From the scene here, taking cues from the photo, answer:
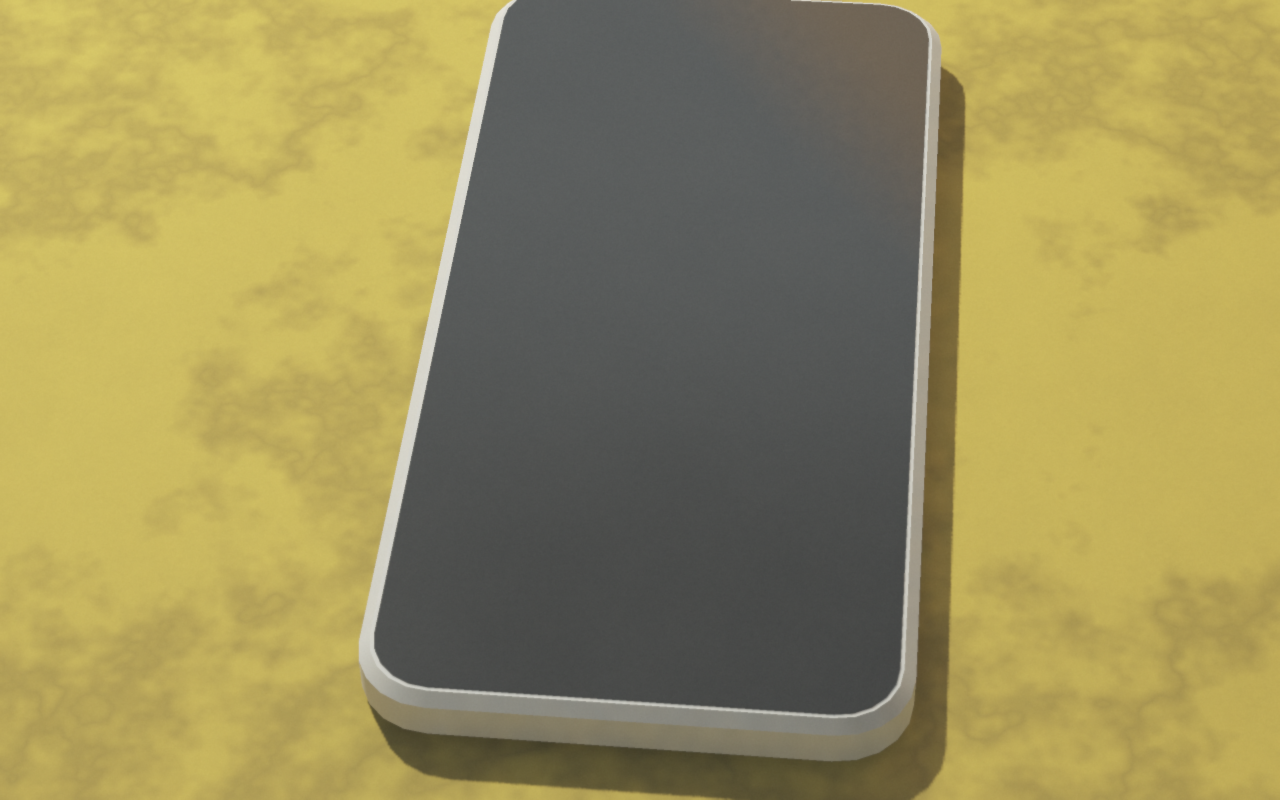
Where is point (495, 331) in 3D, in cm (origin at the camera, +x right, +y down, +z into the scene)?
(-2.0, -0.9, 39.6)

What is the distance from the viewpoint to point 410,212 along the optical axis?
42.6 centimetres

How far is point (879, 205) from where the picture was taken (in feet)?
1.35

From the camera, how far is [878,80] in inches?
17.03

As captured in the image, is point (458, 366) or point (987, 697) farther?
point (458, 366)

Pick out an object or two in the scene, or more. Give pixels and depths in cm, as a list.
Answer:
- phone [673,388]: 38.8 cm

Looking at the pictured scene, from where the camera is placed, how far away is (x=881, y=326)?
15.58 inches

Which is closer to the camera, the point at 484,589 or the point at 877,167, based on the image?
the point at 484,589

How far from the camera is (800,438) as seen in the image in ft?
1.25

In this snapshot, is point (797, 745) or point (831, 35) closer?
point (797, 745)

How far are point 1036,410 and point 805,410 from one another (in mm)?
34

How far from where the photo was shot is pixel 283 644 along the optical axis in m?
0.37

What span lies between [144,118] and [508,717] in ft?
0.44

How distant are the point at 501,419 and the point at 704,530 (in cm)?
3.3

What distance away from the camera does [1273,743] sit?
0.35 meters

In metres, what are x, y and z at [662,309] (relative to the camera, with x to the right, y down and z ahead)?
(0.003, -0.012, 0.399)

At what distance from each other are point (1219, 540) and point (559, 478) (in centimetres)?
8.6

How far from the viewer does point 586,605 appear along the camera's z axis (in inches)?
14.23
